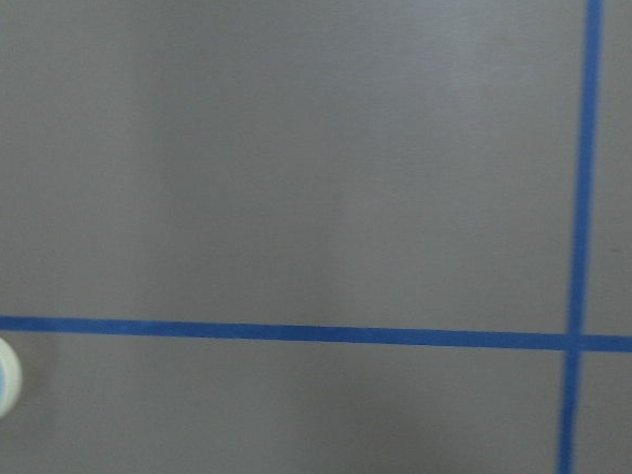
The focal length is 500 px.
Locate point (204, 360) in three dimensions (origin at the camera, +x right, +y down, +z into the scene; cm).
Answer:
(-7.2, 8.1, 32.5)

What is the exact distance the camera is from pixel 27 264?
0.34 meters

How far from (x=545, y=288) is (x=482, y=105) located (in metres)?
0.12

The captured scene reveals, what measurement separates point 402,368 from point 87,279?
21.4 centimetres

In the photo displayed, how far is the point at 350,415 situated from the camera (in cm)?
31.7

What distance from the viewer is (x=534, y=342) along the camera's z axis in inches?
12.07

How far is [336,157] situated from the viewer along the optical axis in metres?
0.32

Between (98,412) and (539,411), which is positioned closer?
(539,411)

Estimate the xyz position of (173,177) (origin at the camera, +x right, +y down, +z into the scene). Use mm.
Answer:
(-94, -39, 327)

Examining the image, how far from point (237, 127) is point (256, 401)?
17.8 cm

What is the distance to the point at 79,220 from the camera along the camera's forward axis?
0.33 m

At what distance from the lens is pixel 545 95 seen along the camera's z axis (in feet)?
1.00

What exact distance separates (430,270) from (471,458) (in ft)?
0.39

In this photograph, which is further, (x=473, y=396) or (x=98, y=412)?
(x=98, y=412)

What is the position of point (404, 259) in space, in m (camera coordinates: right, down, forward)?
(0.056, 0.014, 0.314)

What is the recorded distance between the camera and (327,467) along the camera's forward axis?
318 millimetres

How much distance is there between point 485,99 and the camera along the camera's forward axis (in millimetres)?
309

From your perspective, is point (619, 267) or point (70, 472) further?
point (70, 472)

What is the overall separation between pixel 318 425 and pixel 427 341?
8.8 centimetres

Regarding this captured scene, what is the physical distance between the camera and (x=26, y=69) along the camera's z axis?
336 mm

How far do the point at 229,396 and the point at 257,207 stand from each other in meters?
0.12
